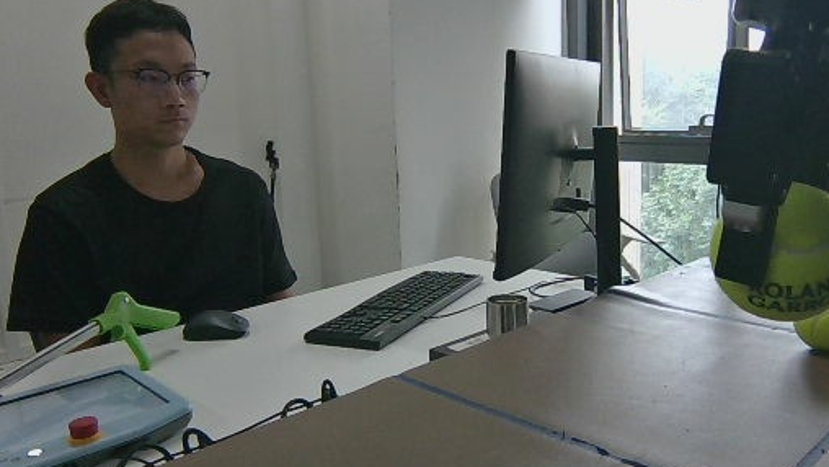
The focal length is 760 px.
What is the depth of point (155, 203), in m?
1.423
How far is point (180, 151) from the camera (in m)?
1.472
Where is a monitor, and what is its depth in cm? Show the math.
Pixel: (552, 93)
Edges: (544, 260), (550, 56)
Span in pixels = √((550 − 544)² + (260 − 56)²) = 204 px
True span ≈ 31.7 cm
Depth = focal length × true span / span in pixels = 760 × 31.7 / 204 = 118.1 cm
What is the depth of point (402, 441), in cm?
65.3
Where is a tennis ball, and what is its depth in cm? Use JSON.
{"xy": [813, 257], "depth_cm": 33.6}
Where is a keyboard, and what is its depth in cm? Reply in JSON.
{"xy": [397, 309], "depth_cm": 135.8}
